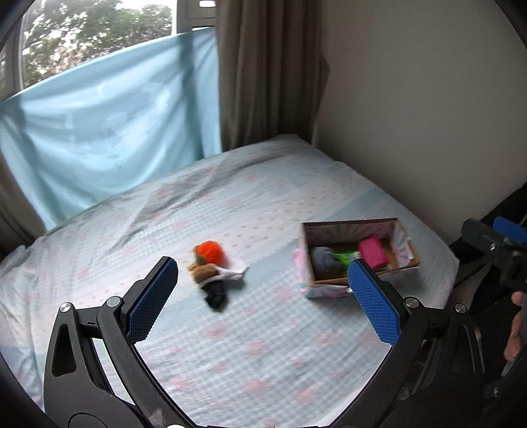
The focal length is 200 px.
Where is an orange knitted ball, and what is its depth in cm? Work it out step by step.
Position in the image: (209, 252)
Opposite edges: (194, 252), (224, 253)
Size in the image = √((224 − 194)² + (253 − 252)²) = 30 px
Physical size ≈ 7.9 cm
Distance from the camera = focal length × physical size ÷ size in the image = 200 × 7.9 ÷ 30 = 52.7 cm
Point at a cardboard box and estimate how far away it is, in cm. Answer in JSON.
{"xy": [343, 236], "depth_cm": 55.5}
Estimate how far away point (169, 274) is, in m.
0.10
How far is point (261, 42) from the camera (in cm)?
69.9
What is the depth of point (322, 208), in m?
0.70
